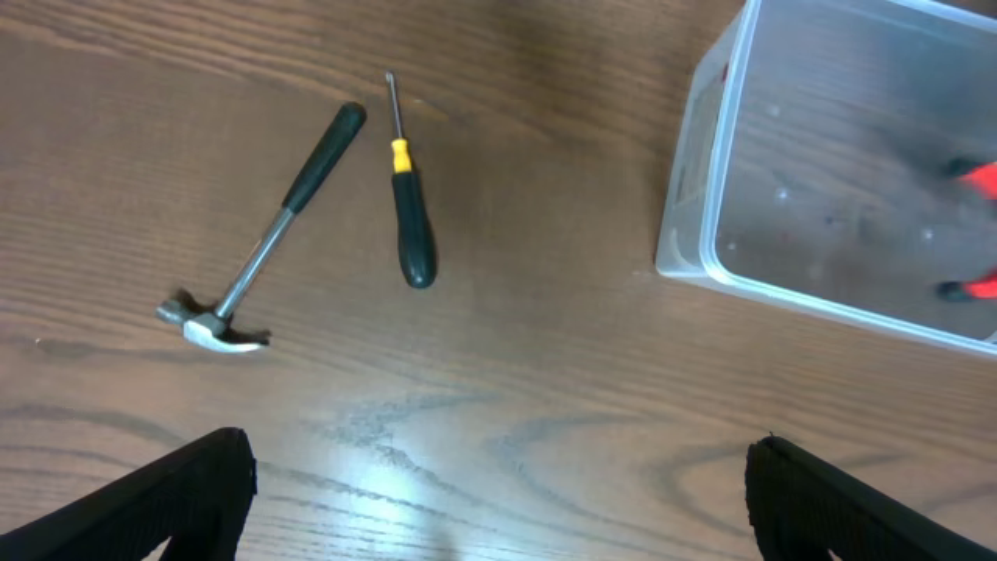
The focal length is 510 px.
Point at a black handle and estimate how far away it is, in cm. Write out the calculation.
Location: (351, 117)
Opposite edges: (290, 209), (359, 105)
Size in the image = sqrt((359 - 290)**2 + (209 - 105)**2) = 125 px
Real size ~ 8.3 cm
Distance from the camera = focal length * real size / size in the image = 510 * 8.3 / 125 = 33.9 cm
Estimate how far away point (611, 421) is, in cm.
34.8
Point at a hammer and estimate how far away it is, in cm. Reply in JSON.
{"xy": [206, 320], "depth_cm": 31.4}
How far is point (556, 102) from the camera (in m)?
0.359
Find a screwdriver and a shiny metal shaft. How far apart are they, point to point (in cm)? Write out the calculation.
Screwdriver: pixel (416, 246), depth ~ 32.9 cm
Shiny metal shaft: pixel (265, 248), depth ~ 33.1 cm
Difference in the image plane ~ 10.0 cm
Depth difference = 33.1 - 32.9 = 0.2 cm
Distance = sqrt(difference in the image plane**2 + depth difference**2) = sqrt(10.0**2 + 0.2**2) = 10.0 cm
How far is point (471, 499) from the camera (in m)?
0.335
